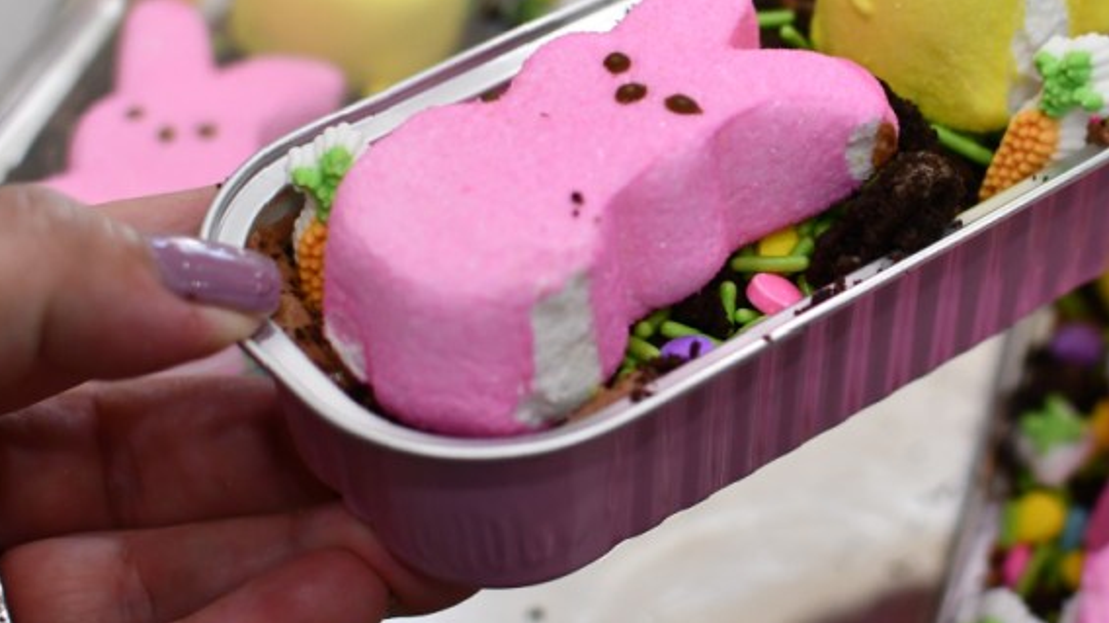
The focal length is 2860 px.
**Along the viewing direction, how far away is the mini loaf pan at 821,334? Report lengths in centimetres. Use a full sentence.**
Relative to the camera, the mini loaf pan at 821,334 sits at a depth of 35.0 cm.

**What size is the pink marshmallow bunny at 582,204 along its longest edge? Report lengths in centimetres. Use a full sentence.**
The longest measurement of the pink marshmallow bunny at 582,204 is around 6.9 cm.

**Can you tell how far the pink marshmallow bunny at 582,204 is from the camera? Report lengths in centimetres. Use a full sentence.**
Relative to the camera, the pink marshmallow bunny at 582,204 sits at a depth of 33.5 cm.

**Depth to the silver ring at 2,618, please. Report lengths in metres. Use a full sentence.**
From the lens, the silver ring at 2,618 is about 0.376 m away.

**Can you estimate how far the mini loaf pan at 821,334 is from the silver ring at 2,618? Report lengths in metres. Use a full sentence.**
The straight-line distance between the silver ring at 2,618 and the mini loaf pan at 821,334 is 0.117 m.

